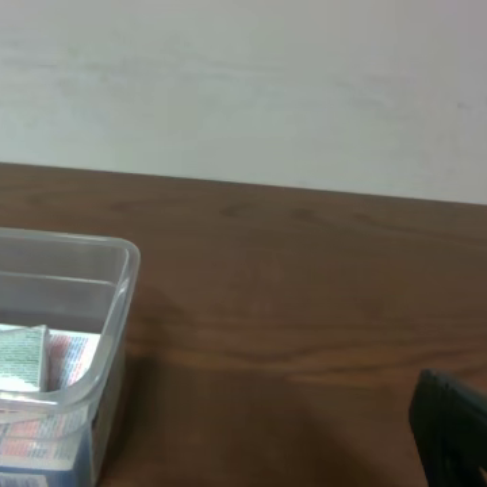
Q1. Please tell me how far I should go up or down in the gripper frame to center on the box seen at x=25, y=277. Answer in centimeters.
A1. The gripper should go 7 cm down.

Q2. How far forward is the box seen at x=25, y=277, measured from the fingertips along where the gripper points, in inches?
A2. Looks like 7 in.

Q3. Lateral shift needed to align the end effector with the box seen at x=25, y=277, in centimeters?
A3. 11 cm left or so.

